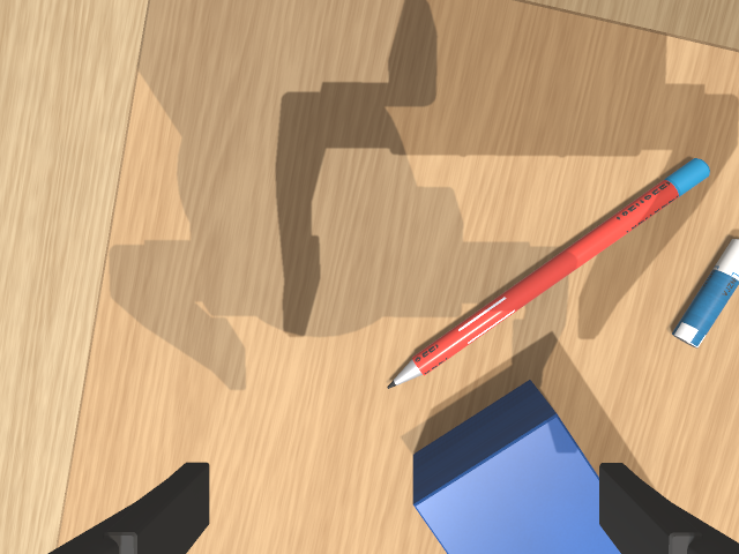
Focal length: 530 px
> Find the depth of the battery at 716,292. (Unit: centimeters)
About 19.1cm.
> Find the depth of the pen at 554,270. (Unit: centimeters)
About 19.7cm.
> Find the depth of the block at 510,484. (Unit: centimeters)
About 17.3cm.
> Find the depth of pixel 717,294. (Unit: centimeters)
About 19.1cm.
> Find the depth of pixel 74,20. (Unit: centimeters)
About 86.0cm.
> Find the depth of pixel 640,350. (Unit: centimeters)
About 20.5cm.
